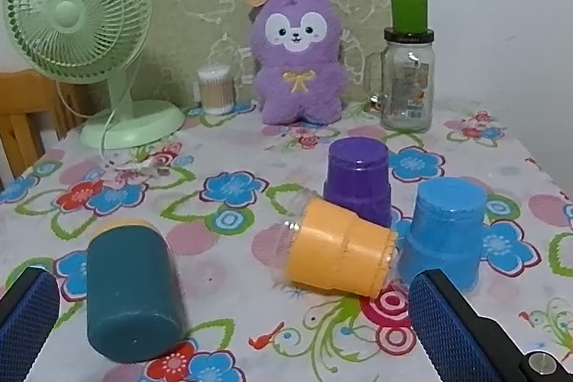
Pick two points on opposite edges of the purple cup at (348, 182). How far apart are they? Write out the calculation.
Physical size ≈ 5.6 cm
Edge pixels: (325, 182), (389, 182)
Size in pixels = 389 − 325 = 64 px
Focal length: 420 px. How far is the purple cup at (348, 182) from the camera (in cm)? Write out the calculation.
Depth = focal length × physical size ÷ size in pixels = 420 × 5.6 ÷ 64 = 36.8 cm
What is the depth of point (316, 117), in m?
0.616
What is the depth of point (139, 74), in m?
0.754
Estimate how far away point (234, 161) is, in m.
0.541
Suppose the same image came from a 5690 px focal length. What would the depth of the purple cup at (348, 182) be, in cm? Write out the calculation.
Depth = focal length × physical size ÷ size in pixels = 5690 × 5.6 ÷ 64 = 497.9 cm
